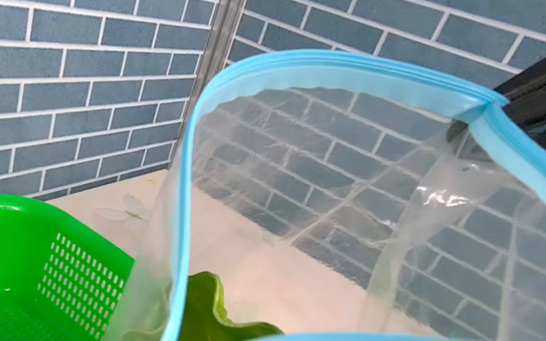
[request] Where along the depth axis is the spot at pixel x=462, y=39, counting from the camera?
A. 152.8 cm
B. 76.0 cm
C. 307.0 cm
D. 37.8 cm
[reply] B.
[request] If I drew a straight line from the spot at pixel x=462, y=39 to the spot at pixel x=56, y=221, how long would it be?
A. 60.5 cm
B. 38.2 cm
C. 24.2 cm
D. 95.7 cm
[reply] A.
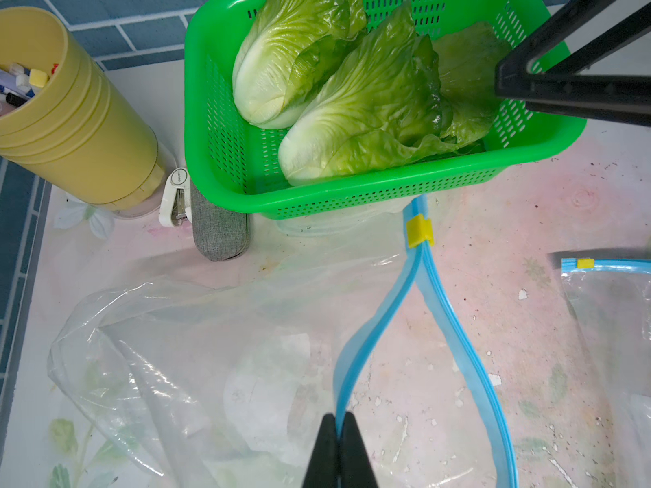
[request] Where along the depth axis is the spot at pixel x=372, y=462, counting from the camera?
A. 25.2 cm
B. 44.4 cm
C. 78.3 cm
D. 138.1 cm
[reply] A.
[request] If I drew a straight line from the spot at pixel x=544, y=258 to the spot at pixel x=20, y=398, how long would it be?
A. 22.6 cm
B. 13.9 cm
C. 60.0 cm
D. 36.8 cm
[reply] C.
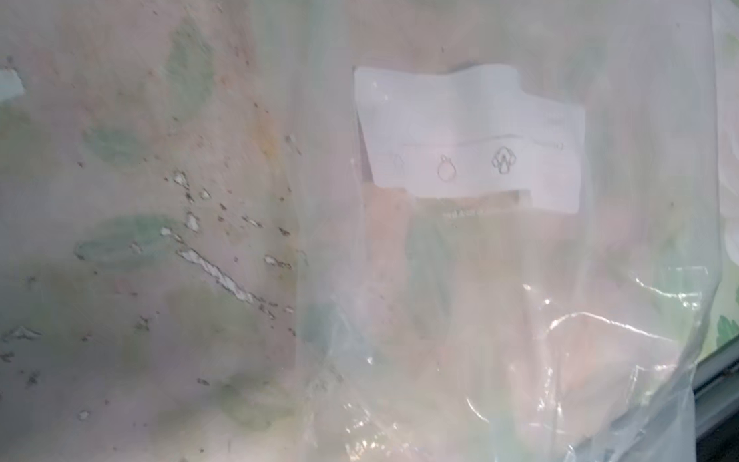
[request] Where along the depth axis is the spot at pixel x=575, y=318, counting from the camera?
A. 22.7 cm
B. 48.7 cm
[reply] A.
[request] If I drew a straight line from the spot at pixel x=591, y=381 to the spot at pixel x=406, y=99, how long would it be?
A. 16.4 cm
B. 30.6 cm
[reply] A.
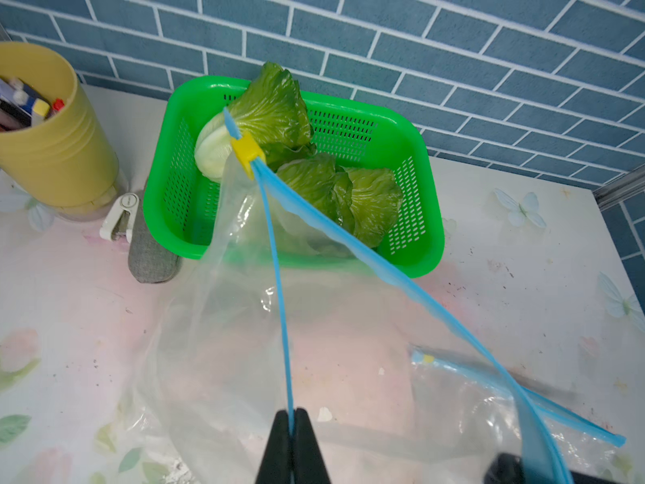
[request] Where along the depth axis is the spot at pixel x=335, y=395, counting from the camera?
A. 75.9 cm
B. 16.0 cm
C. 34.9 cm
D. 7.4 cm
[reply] C.
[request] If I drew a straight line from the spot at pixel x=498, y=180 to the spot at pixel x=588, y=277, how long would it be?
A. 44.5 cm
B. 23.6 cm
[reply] B.
